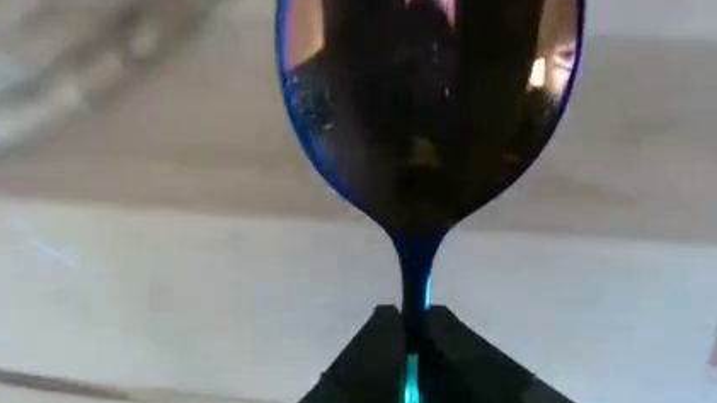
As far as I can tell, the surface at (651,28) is 11.6 cm from the camera.
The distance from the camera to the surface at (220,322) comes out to 14.8 cm.
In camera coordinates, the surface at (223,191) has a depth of 13.5 cm.
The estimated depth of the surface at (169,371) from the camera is 15.5 cm.
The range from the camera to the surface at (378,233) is 13.6 cm.
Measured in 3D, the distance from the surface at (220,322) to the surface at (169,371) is 2.4 cm.
